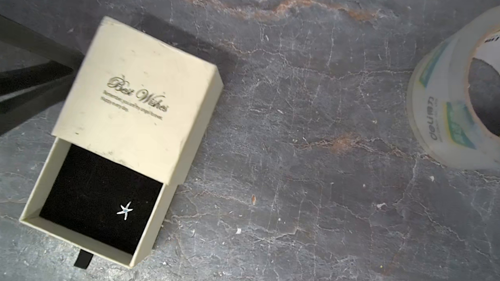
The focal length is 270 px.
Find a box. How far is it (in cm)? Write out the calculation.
Location: (143, 95)
Edge pixels: (79, 247), (166, 44)
Size in pixels = √((166 − 79)² + (247 − 44)²) = 221 px
True size ≈ 13.9 cm
Distance from the camera = focal length × true size ÷ size in pixels = 270 × 13.9 ÷ 221 = 17.0 cm
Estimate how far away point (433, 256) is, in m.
0.218
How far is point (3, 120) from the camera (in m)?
0.146
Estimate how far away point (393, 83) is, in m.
0.223
